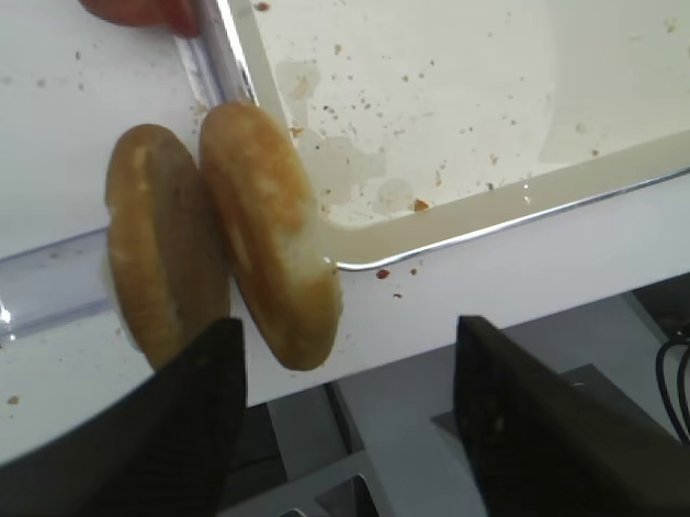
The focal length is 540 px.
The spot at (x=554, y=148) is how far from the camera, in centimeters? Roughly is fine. 24 centimeters
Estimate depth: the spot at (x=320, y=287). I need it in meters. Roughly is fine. 0.14 meters
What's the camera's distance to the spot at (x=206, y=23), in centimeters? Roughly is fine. 20 centimeters
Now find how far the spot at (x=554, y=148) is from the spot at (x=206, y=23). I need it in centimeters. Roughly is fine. 16 centimeters
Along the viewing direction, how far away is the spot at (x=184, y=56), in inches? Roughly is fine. 8 inches
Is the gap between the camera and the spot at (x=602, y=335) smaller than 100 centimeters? Yes
